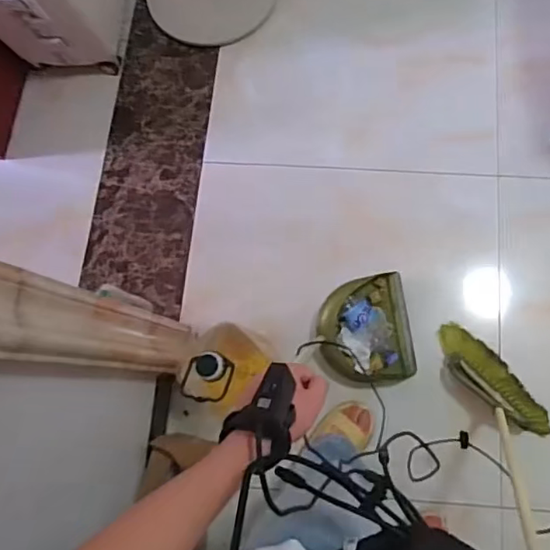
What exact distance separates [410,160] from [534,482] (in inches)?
33.93

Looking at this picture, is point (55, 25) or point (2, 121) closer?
point (55, 25)

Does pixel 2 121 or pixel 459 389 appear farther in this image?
pixel 2 121

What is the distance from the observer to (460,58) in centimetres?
152.7

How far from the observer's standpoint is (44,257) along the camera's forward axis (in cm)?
175.2

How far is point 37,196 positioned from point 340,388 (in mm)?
1052

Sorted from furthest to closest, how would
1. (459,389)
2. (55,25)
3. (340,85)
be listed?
(340,85), (55,25), (459,389)

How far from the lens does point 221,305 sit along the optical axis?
153.9cm

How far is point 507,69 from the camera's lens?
1.49 m

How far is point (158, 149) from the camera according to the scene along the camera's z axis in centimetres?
158.2

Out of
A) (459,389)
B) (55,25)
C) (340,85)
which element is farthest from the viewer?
(340,85)

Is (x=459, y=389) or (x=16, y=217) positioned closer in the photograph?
(x=459, y=389)

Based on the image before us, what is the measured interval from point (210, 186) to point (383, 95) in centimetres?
56.7

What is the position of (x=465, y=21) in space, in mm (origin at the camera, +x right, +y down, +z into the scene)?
(544, -727, 1505)

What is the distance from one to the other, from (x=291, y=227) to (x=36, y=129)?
31.49 inches

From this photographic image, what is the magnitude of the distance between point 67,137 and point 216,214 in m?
0.55

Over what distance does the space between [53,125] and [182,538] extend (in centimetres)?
153.4

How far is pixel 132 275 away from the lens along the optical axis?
61.06 inches

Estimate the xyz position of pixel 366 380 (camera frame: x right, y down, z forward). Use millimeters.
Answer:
(221, 242, 1357)

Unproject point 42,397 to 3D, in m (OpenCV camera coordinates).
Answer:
(-0.336, 0.174, 0.915)

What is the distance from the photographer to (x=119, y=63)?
1.67 m

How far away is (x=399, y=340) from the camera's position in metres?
1.38

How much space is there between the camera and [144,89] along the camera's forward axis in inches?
64.71
